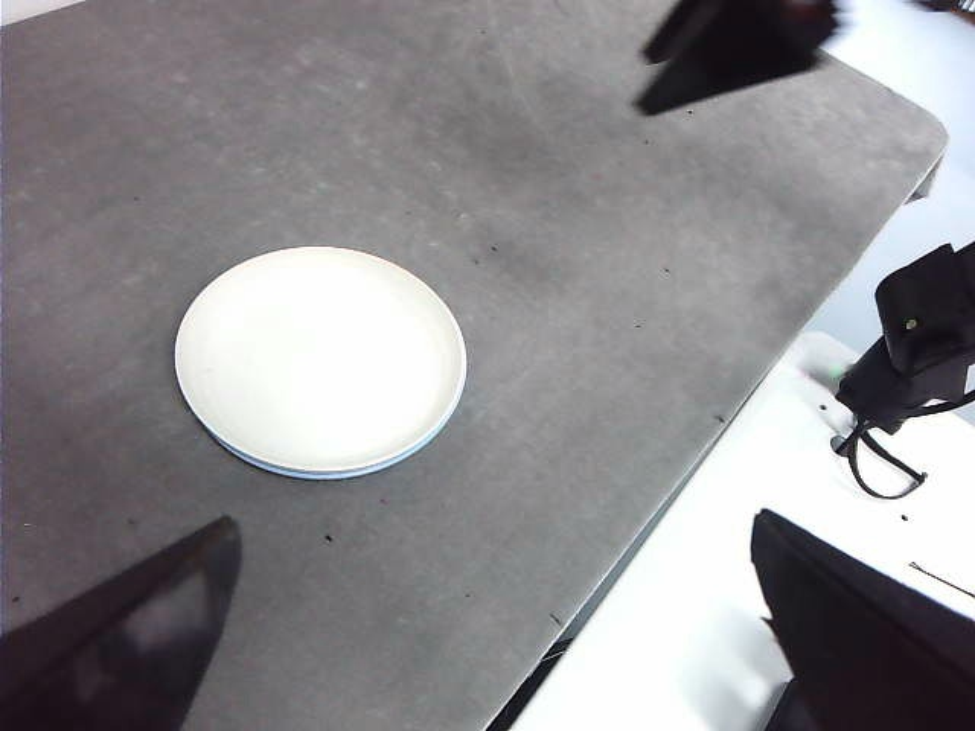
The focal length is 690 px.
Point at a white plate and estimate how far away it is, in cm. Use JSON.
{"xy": [319, 357], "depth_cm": 52.9}
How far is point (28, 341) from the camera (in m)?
0.503
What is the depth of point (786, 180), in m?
0.761
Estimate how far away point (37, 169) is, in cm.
59.4
